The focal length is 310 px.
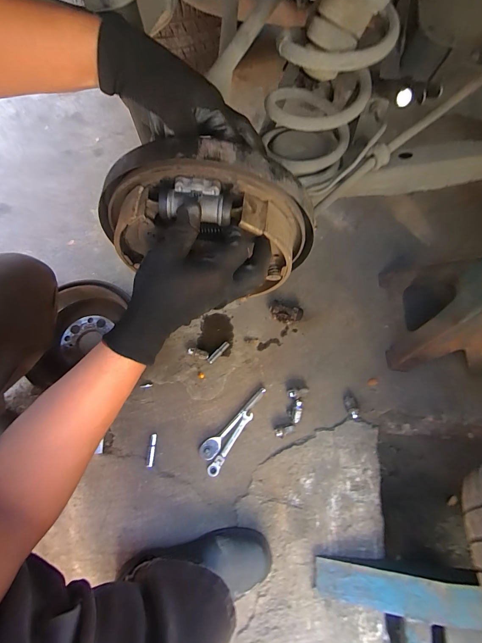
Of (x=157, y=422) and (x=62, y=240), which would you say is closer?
(x=157, y=422)

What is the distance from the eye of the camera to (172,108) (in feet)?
1.064

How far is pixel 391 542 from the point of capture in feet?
2.263

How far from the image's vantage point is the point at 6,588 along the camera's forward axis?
0.728 feet

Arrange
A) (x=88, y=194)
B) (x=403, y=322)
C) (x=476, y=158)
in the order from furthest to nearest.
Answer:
(x=88, y=194), (x=403, y=322), (x=476, y=158)

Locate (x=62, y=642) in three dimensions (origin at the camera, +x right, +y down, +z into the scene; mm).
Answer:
(-119, 214, 190)

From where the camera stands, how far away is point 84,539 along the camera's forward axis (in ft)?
1.864

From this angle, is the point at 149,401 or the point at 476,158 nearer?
the point at 476,158

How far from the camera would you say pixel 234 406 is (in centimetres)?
69.6

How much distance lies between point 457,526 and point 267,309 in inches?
25.94

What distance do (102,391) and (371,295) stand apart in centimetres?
73.9

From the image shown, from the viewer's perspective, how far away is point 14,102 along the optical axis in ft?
3.423

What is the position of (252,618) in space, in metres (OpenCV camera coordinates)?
(0.019, 0.551, 0.552)

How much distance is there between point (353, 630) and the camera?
562mm

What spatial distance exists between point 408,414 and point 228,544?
19.14 inches

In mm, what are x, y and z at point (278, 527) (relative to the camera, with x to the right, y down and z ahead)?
(74, 419, 617)

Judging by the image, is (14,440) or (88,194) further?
(88,194)

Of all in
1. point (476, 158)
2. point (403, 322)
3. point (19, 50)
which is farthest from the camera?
point (403, 322)

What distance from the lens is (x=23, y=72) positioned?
0.271 m

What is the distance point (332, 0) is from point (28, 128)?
105.8 centimetres

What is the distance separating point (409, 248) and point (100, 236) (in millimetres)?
866

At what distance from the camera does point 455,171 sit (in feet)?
1.556

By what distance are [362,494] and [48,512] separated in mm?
608
